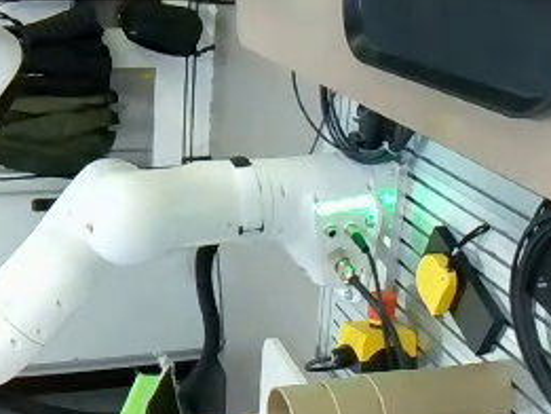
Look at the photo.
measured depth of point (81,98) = 4.04 meters
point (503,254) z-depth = 0.77 meters
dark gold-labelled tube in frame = N
